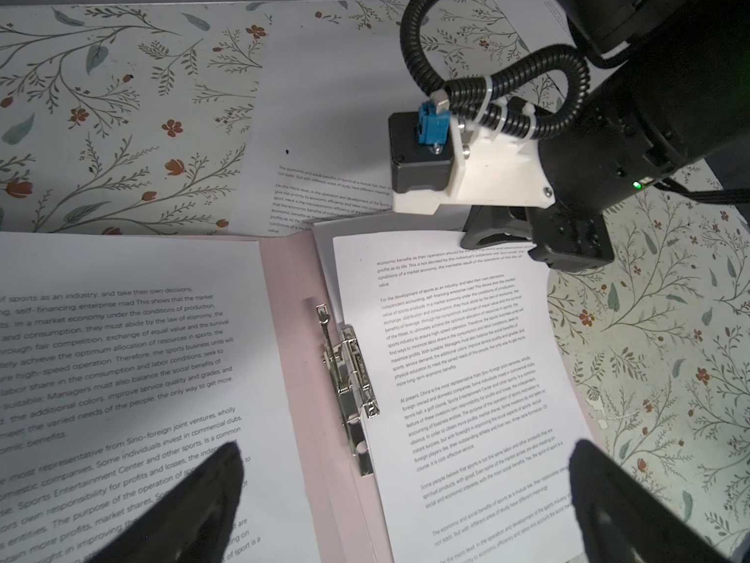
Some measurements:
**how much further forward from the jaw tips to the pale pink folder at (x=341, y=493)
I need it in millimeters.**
Around 92 millimeters.

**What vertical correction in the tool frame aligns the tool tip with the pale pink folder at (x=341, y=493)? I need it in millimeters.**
Down by 163 millimeters.

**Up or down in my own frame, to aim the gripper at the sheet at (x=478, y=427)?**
Down.

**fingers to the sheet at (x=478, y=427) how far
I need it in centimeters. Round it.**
Around 23 centimeters.

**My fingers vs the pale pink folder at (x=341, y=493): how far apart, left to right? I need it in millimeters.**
Left by 46 millimeters.

